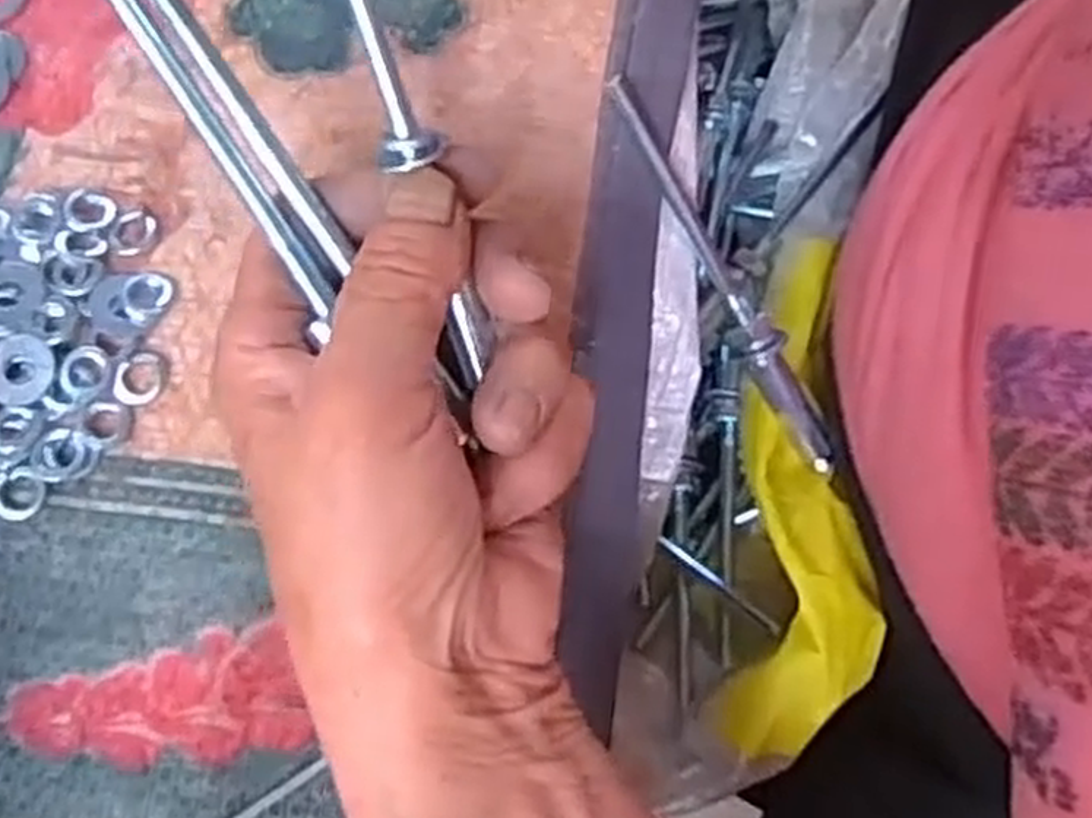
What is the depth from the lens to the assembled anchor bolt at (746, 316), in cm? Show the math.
Edge pixels: (623, 78), (821, 474)
Physical size across the view ≈ 13.8 cm
Size in the image = sqrt((821 - 623)^2 + (474 - 78)^2) = 443 px
Focal length ≈ 1130 px
Depth = focal length * physical size / size in the image = 1130 * 13.8 / 443 = 35.2 cm
